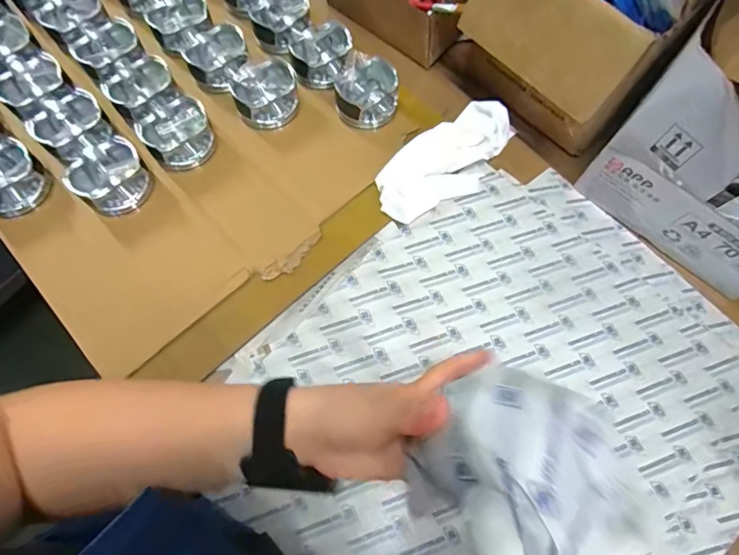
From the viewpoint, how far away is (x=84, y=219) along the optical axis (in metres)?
0.547

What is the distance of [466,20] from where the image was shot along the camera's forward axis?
51.2 cm

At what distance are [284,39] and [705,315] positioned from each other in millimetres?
624

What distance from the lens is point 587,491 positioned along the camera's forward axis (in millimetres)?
212

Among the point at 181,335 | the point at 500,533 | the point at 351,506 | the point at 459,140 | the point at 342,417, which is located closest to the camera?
the point at 500,533

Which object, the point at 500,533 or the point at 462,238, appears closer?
the point at 500,533

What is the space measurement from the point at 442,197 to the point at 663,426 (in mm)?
344

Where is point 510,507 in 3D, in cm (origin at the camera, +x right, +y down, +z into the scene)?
(6.5, 10.6, 20.8)

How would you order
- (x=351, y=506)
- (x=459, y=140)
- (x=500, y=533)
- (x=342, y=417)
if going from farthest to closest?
1. (x=459, y=140)
2. (x=351, y=506)
3. (x=342, y=417)
4. (x=500, y=533)

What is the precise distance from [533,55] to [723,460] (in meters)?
0.462

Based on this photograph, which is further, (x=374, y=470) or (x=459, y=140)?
(x=459, y=140)

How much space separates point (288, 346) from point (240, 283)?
0.308ft

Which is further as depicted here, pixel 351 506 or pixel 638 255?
pixel 638 255

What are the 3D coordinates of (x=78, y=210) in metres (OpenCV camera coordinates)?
(-0.355, -0.081, 0.552)

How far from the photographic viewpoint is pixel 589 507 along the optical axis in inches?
8.38

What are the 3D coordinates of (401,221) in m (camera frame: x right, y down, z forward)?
(0.038, -0.067, 0.540)

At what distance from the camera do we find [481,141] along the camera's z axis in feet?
1.865

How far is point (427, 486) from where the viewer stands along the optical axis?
0.289 metres

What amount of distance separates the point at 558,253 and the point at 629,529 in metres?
0.292

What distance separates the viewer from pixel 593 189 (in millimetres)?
542

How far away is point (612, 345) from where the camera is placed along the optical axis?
0.502 metres

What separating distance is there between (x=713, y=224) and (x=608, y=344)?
6.30 inches

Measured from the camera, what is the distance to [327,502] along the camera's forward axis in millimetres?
433
